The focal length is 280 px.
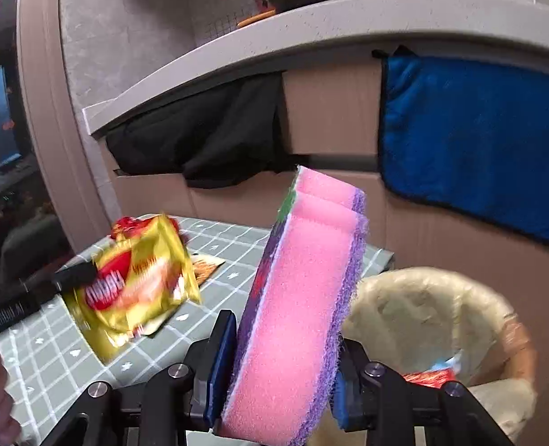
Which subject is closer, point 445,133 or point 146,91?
point 445,133

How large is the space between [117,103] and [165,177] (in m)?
0.26

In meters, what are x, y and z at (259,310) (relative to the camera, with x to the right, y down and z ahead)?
(-0.004, 0.024, 0.072)

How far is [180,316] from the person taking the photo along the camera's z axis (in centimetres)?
32.2

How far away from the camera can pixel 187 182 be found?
0.59m

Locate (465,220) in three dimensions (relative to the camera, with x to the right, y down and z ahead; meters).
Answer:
(0.247, -0.008, 0.295)

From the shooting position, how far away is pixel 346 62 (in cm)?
30.2

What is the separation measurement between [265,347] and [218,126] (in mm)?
447

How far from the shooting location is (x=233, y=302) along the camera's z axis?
1.095ft

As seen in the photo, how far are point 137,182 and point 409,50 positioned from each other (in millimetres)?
764

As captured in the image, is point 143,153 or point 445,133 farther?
point 143,153

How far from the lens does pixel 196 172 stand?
1.773 feet

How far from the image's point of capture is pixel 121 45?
2.612ft

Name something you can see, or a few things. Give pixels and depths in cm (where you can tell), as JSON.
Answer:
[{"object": "blue cloth", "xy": [500, 140], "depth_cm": 22.3}, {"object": "red wrapper", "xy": [428, 377]}, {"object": "black cloth", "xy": [205, 140], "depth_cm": 49.2}]

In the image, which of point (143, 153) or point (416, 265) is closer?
point (416, 265)

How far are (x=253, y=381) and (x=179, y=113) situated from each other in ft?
1.75

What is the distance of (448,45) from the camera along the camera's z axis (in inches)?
8.58

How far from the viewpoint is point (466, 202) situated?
28.1 centimetres
